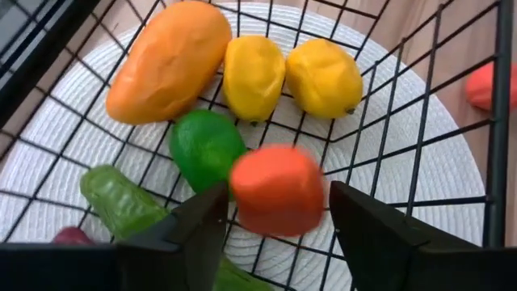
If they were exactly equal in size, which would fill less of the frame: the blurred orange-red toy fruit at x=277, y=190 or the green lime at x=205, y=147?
The green lime.
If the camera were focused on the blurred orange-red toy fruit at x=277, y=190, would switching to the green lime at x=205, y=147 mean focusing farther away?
Yes.
